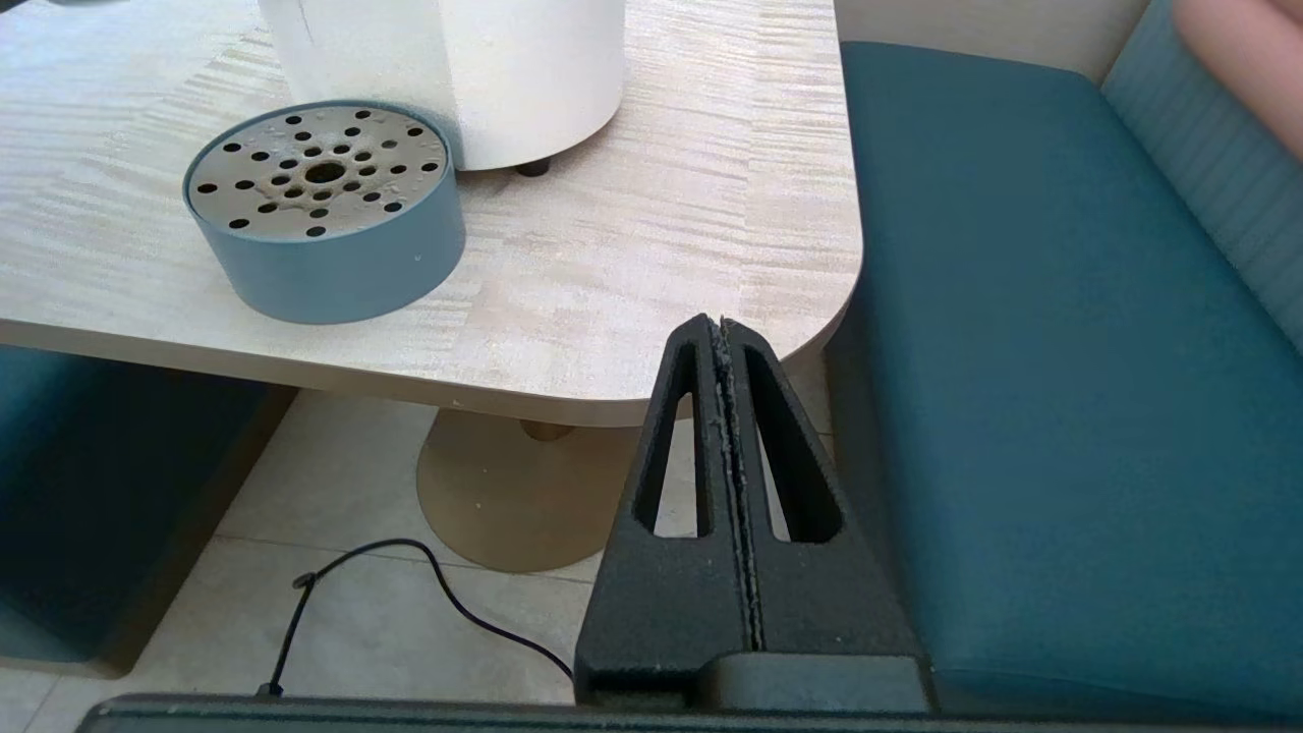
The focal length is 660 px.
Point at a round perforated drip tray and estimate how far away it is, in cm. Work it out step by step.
Location: (319, 171)
Edges: (187, 194), (446, 151)
Apparent size = √((446 − 187)² + (194 − 151)²) = 263 px
Real size ≈ 11.7 cm
Depth = focal length × real size ÷ apparent size = 660 × 11.7 ÷ 263 = 29.4 cm
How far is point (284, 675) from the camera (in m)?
0.877
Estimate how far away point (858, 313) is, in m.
0.842
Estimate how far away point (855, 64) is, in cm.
120.1
